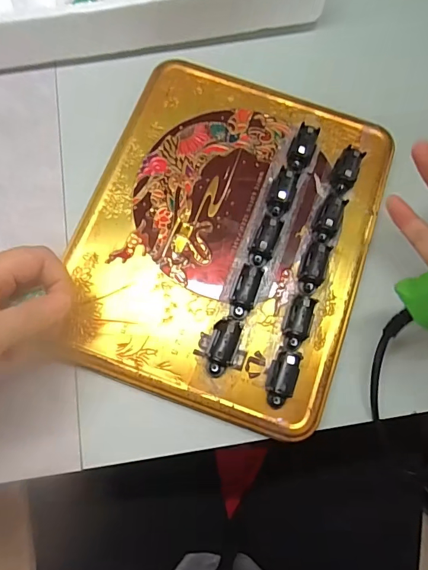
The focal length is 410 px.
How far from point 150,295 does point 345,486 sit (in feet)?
1.25

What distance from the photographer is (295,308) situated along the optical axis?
0.27 m

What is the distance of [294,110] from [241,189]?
8.0 centimetres

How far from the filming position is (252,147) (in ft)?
1.00

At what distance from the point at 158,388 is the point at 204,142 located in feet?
0.58

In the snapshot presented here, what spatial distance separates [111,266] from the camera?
278 mm

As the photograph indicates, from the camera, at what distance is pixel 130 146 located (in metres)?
0.30

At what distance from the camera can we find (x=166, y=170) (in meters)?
0.30

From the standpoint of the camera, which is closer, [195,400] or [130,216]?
[195,400]

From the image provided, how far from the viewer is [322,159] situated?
0.31 m

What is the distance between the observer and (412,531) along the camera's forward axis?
1.424 feet

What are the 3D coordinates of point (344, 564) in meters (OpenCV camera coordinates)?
(0.151, 0.324, 0.480)

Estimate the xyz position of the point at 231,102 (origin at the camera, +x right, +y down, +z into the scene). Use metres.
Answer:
(0.013, -0.139, 0.315)

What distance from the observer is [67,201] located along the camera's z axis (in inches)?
12.07

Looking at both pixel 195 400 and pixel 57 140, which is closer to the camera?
pixel 195 400

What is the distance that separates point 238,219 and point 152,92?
0.395 ft

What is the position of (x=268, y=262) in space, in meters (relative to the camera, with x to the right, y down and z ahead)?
(0.037, -0.015, 0.280)

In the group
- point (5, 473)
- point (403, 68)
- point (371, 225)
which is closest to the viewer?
point (5, 473)

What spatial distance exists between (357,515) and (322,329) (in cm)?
33.0

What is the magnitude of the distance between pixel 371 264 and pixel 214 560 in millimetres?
319

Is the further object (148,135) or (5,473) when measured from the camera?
(148,135)

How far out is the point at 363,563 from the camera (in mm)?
465

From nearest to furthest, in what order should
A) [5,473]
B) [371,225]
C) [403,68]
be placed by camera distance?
[5,473] < [371,225] < [403,68]
